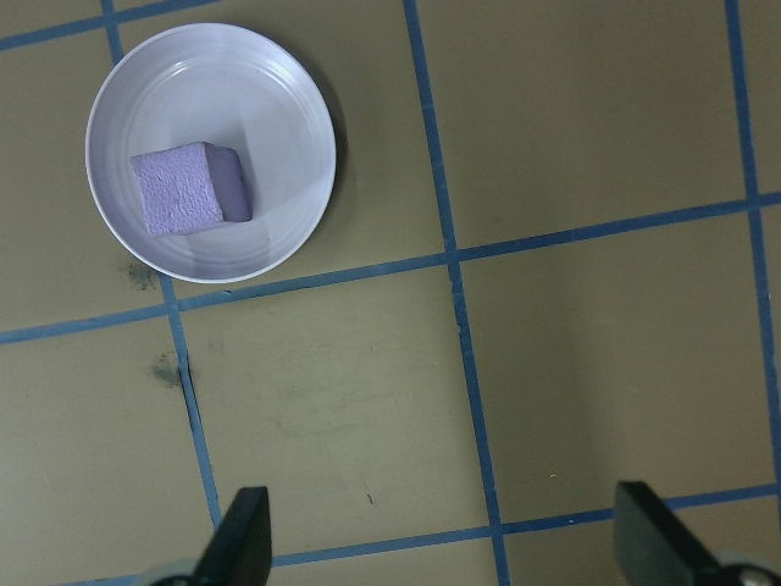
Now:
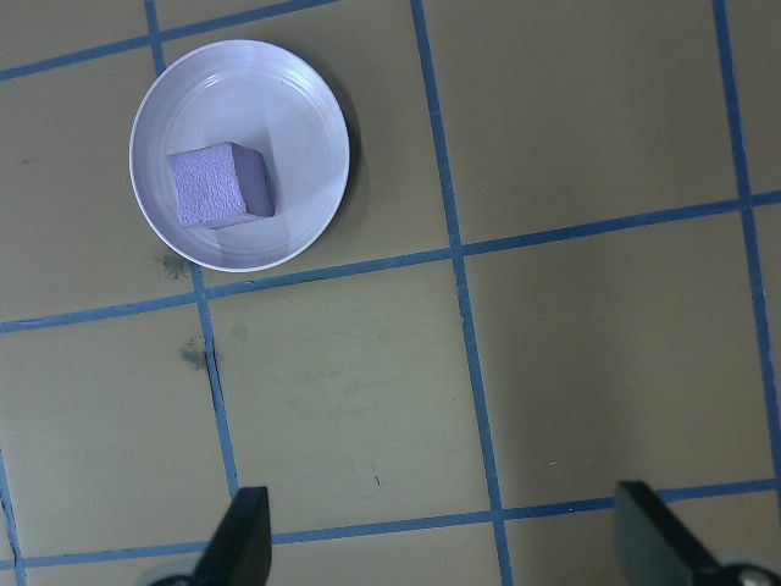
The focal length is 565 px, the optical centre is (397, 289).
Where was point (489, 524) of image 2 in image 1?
[488, 539]
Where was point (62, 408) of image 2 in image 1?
[21, 432]
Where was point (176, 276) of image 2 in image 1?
[143, 287]
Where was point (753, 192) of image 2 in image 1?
[761, 192]
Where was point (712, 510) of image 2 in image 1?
[713, 518]
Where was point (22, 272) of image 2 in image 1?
out of view
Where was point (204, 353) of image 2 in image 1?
[178, 369]
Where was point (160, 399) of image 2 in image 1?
[131, 420]
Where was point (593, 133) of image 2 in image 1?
[597, 129]
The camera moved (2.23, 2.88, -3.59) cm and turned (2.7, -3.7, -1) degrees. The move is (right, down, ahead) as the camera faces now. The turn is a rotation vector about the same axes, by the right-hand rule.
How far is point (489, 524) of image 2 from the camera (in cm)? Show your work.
In image 1: (488, 539)
Lens distortion: small
Without the rotation = (488, 539) rotated by (-2.7, 3.7, 1) degrees = (524, 577)
Disparity in y = 577 - 524 = 53 px
Pixels from centre = 577 - 289 = 288 px
Depth = (focal length * move down - pixels from centre * move ahead) / disparity = (565 * 2.88 - 288 * (-3.59)) / 53 = (1627.2 - (-1033.92)) / 53 = 2661.12 / 53 = 50.2 cm
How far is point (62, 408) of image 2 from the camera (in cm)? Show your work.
In image 1: (21, 432)
Lens distortion: small
Without the rotation = (21, 432) rotated by (-2.7, 3.7, 1) degrees = (65, 448)
Disparity in y = 448 - 408 = 40 px
Pixels from centre = 448 - 289 = 159 px
Depth = (focal length * move down - pixels from centre * move ahead) / disparity = (565 * 2.88 - 159 * (-3.59)) / 40 = (1627.2 - (-570.81)) / 40 = 2198.01 / 40 = 55.0 cm
